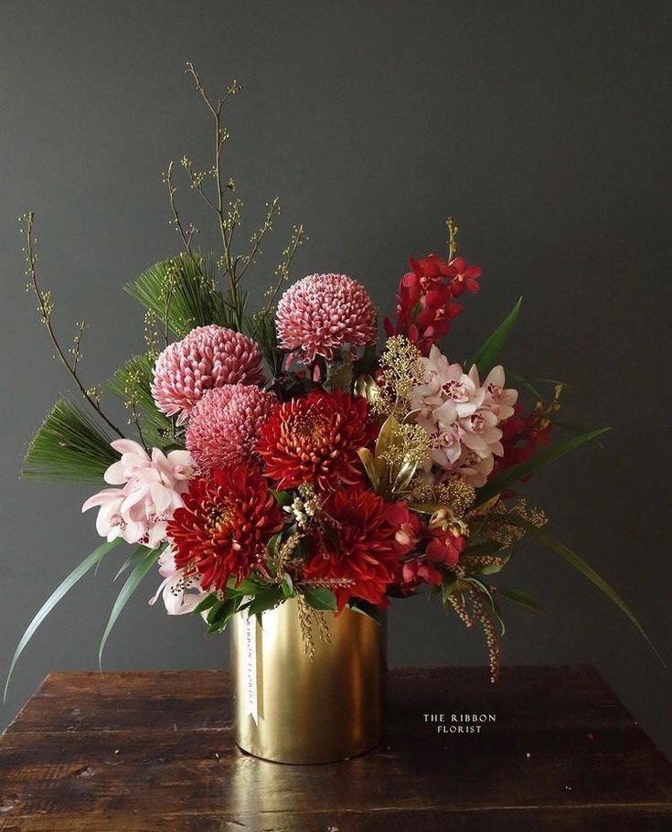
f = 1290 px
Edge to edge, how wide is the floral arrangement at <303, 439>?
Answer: I'd put it at 2.1 feet.
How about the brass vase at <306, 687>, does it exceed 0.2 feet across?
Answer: Yes
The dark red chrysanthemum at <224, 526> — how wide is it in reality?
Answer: Around 0.4 feet, I'd say.
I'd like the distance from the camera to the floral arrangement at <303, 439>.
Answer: Approximately 4.0 feet.
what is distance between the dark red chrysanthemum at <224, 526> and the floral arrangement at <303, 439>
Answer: Roughly 0.4 feet in a straight line.
